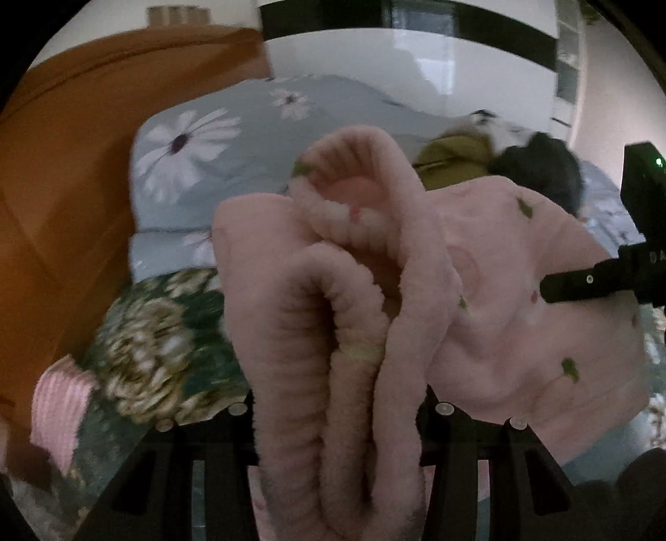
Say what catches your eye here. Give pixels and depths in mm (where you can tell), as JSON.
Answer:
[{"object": "pink ribbed cloth", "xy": [58, 400]}, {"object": "orange wooden headboard", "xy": [75, 175]}, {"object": "pale blue daisy-print pillow", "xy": [217, 167], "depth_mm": 385}, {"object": "fluffy pink garment", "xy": [520, 291]}]

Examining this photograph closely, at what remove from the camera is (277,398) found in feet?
0.221

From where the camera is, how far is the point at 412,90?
1129mm

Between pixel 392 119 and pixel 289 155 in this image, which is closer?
pixel 289 155

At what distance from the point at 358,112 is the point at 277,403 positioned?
848mm

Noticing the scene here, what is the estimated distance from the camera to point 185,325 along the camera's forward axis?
0.926ft

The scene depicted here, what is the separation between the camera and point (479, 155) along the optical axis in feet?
1.180

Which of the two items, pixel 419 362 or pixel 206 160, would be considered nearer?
pixel 419 362

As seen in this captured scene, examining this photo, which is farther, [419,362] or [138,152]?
[138,152]

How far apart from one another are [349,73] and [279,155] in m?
1.311

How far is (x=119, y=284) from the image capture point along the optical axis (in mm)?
386

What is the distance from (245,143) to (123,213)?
1.007 feet

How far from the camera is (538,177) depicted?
330 mm

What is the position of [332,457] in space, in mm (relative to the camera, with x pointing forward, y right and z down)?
(63, -1, 48)

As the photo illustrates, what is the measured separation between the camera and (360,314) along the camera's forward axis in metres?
0.069

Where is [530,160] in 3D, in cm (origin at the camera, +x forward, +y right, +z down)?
(32.8, 36.0, -24.3)

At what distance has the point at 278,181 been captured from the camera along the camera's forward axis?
394mm
